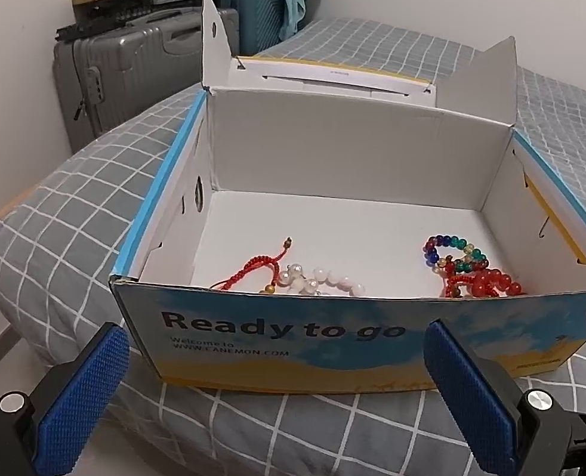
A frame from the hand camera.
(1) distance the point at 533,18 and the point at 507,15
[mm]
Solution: 103 mm
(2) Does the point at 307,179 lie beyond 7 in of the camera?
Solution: yep
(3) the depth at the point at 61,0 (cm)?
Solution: 59.6 cm
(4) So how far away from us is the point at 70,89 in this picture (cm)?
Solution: 66.8 cm
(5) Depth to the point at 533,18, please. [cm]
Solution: 90.9 cm
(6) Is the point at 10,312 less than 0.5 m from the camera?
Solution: yep
